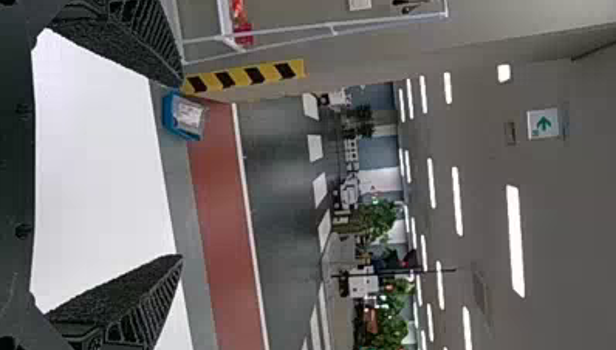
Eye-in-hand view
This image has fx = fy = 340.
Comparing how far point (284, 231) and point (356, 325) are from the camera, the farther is point (356, 325).
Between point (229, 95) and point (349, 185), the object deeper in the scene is point (349, 185).
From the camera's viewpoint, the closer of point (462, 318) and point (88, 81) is point (88, 81).
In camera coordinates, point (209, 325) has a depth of 7.4 ft.
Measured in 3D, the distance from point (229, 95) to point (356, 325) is 32.5 ft.
